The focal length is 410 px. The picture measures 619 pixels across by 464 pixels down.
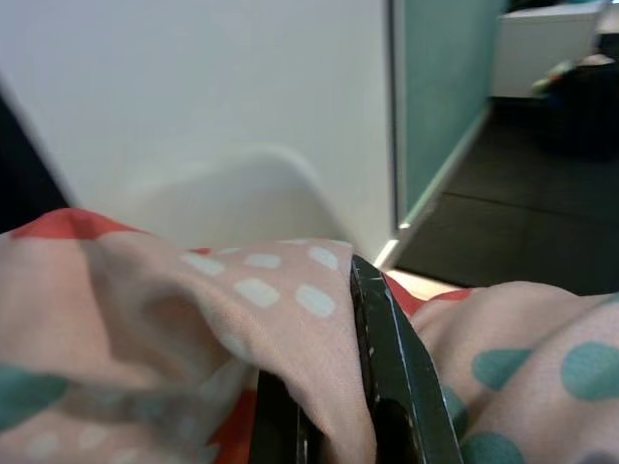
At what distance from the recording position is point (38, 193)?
0.43 meters

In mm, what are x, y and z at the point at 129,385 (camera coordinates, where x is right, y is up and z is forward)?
(-46, -39, 104)

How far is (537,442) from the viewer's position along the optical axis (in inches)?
2.64

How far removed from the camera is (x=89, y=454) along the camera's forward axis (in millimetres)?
107

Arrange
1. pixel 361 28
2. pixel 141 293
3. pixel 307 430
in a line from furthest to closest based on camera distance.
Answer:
pixel 361 28 > pixel 141 293 > pixel 307 430

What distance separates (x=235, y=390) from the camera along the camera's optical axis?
93 millimetres

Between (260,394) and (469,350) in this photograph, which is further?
(469,350)

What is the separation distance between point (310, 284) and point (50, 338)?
0.238 feet

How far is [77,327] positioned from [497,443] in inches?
3.82

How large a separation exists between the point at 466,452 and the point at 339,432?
0.082 feet

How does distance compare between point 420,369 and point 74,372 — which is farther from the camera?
point 74,372

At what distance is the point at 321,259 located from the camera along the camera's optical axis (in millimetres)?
88

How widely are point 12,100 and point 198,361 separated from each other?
0.43 metres

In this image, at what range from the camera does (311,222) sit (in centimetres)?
54.9

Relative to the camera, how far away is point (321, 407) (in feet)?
0.20

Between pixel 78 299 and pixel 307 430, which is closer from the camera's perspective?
pixel 307 430

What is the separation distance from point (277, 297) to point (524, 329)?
0.06m

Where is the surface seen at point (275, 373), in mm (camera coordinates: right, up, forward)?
(-5, -22, 64)

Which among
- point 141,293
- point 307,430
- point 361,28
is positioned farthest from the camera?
point 361,28

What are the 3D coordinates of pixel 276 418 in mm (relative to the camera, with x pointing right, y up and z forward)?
(-5, -28, 62)

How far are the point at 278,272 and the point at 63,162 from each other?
0.46 meters

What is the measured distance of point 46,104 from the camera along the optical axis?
417 millimetres

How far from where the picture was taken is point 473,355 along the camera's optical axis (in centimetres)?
9.0
